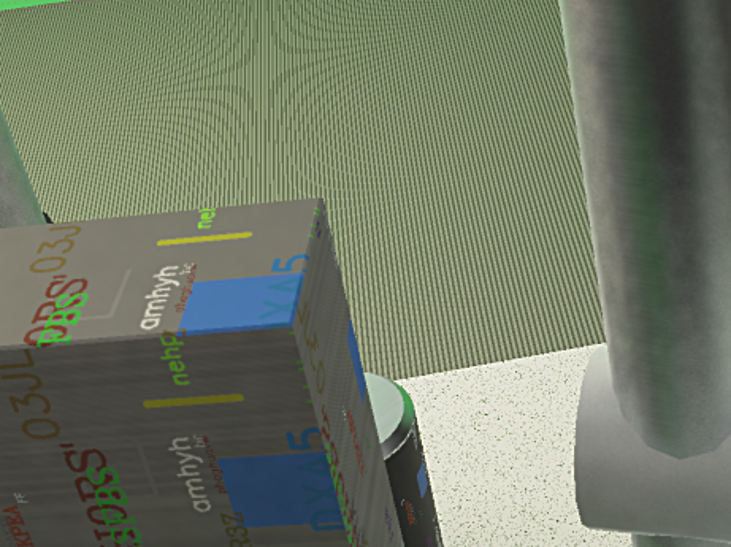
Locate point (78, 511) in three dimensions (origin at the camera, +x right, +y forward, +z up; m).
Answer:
(-0.077, 0.401, -0.064)

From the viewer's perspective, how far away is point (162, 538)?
1.326ft

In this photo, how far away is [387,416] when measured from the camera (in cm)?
61.6

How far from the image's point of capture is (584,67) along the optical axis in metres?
0.38

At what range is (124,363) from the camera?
0.37 m

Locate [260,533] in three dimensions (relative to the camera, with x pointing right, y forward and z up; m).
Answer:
(-0.028, 0.399, -0.070)

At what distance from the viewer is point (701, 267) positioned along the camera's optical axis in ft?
1.32

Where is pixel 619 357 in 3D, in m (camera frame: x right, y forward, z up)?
(0.075, 0.440, -0.025)

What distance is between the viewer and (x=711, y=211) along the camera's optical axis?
39.2 centimetres

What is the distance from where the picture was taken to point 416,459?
2.035 ft

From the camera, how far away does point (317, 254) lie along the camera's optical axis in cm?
39.1

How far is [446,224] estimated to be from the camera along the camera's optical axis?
2.57 meters
